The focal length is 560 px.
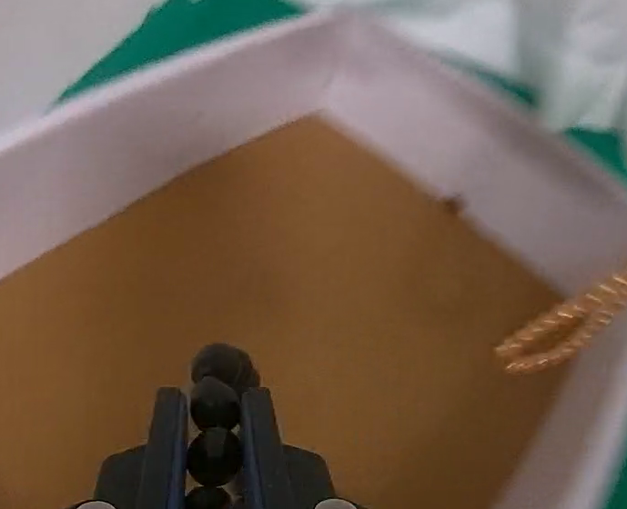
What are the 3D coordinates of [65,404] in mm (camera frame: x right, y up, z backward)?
(-119, -75, -248)

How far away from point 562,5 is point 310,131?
32.4cm

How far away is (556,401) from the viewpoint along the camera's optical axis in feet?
1.10

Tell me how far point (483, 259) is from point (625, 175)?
30.2cm

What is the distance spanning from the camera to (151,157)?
1.110 ft

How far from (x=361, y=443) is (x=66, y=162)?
0.22m

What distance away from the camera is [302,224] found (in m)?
0.38

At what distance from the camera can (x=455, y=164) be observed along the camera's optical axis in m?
0.42

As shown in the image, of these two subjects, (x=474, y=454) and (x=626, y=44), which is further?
(x=626, y=44)

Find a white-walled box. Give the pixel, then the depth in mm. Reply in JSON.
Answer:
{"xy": [30, 168], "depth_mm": 257}

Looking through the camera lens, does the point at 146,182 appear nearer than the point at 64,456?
No

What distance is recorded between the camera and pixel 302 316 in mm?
326

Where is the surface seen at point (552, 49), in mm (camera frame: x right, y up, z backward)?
(267, 216, -541)

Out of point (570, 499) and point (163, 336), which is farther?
point (163, 336)

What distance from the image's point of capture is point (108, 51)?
495 mm

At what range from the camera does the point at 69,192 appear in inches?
11.53

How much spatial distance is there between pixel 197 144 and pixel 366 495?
0.25 meters

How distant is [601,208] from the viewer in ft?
1.17
